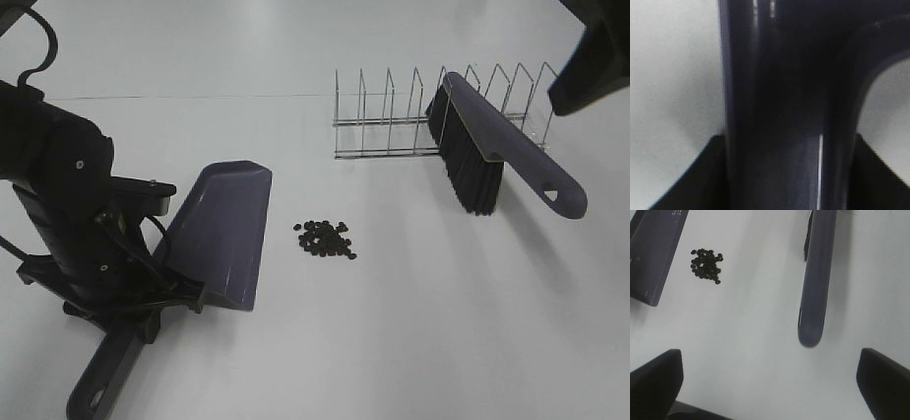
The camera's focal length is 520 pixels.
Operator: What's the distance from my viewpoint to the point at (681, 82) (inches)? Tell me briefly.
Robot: Looks like 5.4 inches.
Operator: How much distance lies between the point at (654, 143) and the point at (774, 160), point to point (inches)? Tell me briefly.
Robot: The distance is about 1.5 inches.
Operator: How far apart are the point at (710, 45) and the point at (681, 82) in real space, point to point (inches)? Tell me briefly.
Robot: 0.5 inches or so.
